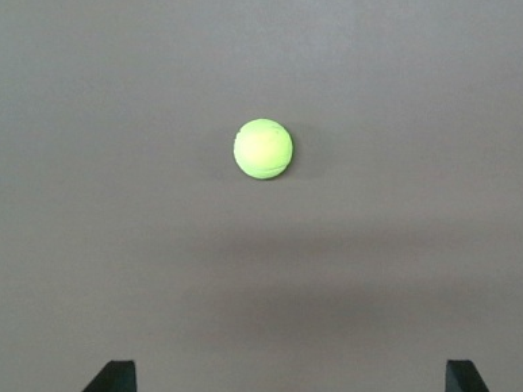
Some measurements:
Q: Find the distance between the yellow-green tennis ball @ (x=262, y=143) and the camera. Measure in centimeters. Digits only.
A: 57.4
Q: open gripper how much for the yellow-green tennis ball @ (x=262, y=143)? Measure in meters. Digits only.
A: 0.066
